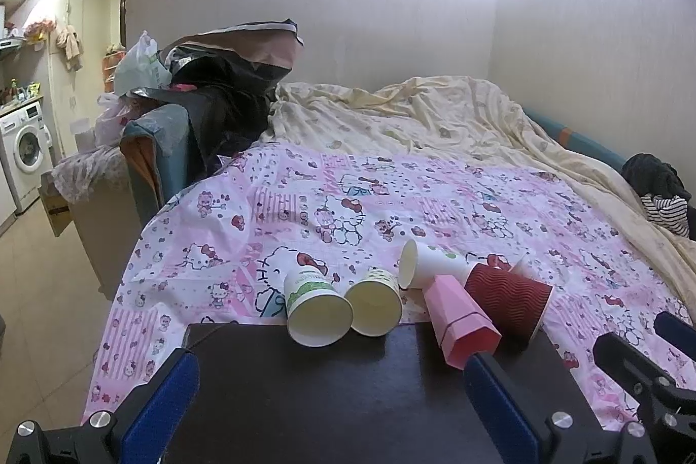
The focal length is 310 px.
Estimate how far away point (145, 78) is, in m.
0.800
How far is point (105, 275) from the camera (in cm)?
79.1
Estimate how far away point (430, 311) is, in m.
0.365
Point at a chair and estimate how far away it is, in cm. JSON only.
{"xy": [168, 148], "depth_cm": 45.0}
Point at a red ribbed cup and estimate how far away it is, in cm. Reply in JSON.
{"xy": [511, 300], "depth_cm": 35.0}
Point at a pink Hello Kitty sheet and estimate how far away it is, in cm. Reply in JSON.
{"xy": [379, 201], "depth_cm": 62.2}
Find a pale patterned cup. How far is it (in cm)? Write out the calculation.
Location: (376, 303)
Edge pixels: (367, 273), (383, 335)
Span in the image = √((383 − 367)² + (335 − 273)²) = 64 px
Real span ≈ 7.5 cm
Depth = focal length × real span ÷ span in the image = 310 × 7.5 ÷ 64 = 36.3 cm
